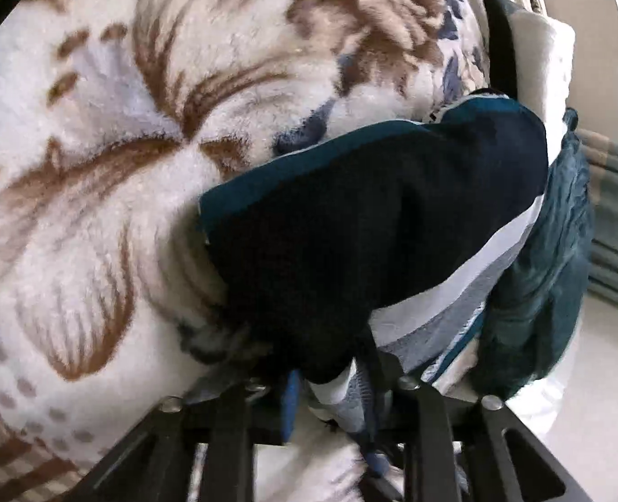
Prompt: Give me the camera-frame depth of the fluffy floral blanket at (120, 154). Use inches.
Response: 2.6 inches

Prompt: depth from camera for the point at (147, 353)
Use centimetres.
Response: 9.1 centimetres

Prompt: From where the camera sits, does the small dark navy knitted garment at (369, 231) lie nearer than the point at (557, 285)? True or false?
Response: true

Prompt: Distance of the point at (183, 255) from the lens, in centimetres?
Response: 9.1 centimetres

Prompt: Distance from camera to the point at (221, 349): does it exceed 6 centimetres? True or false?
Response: true

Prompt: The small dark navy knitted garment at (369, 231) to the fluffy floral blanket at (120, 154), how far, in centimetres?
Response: 8.0 centimetres

